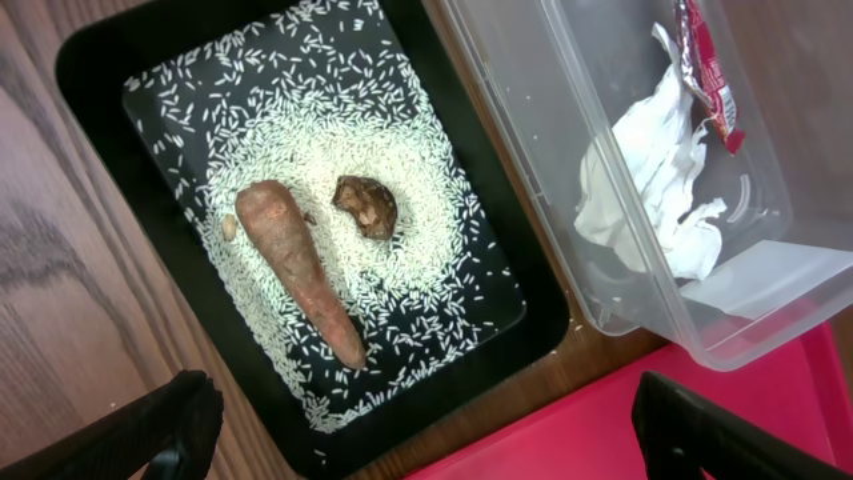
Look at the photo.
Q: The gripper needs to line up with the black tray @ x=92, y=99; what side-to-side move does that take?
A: left 18 cm
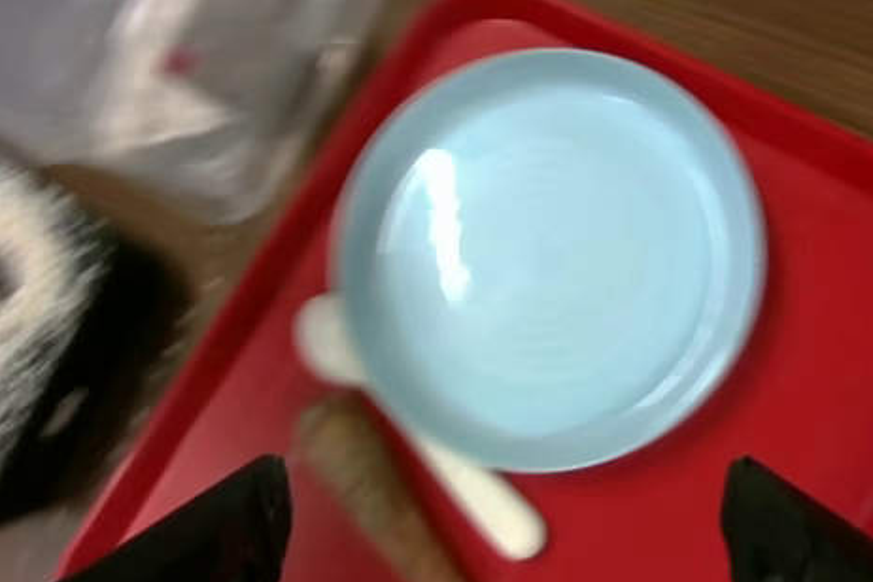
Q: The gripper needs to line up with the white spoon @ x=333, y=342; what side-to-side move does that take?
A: left 8 cm
